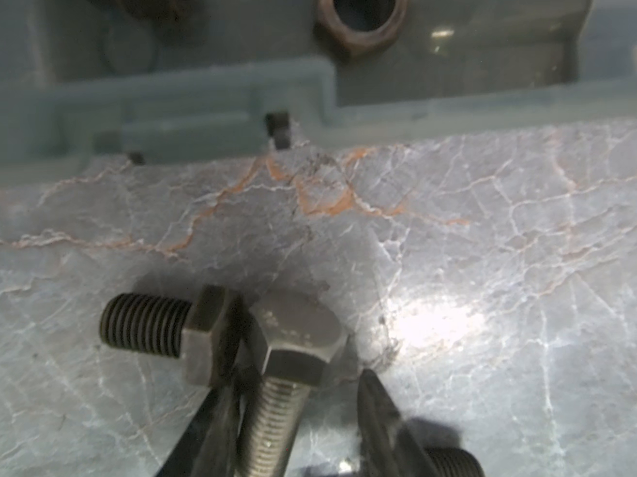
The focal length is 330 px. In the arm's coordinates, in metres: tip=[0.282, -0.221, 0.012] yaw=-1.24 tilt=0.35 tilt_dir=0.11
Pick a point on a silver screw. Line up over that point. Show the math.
Silver screw: at (298, 336)
Going straight down, the gripper lands at: (295, 382)
Gap right in the picture ≈ -0.001 m
Gap up in the picture ≈ 0.022 m
Picture right, in the arm's axes = (cos(yaw), sin(yaw)) = (cos(-1.24), sin(-1.24)) = (0.325, -0.946)
Picture up, in the arm's axes = (-sin(yaw), cos(yaw)) = (0.946, 0.325)
Move = gap right × picture right + gap up × picture up = -0.001 × (0.325, -0.946) + 0.022 × (0.946, 0.325) = (0.020, 0.008) m
Target = tip + move = (0.282, -0.221) + (0.020, 0.008) = (0.302, -0.213) m
Length of the move = √(0.020² + 0.008²) = 0.022 m
Lined up already (within 0.02 m)? 0.022 ≥ 0.02, so no
